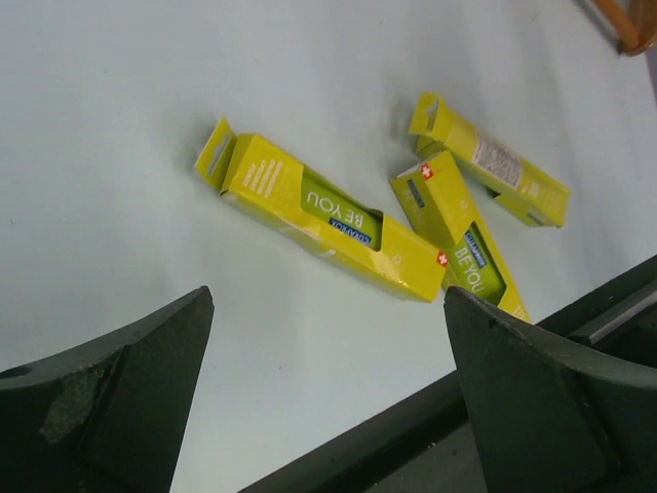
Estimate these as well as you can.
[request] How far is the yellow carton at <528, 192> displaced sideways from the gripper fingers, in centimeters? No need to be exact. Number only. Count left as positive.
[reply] -17
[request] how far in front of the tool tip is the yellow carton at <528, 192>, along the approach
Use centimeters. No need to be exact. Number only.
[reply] 16
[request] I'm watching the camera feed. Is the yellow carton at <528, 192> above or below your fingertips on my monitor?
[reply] above
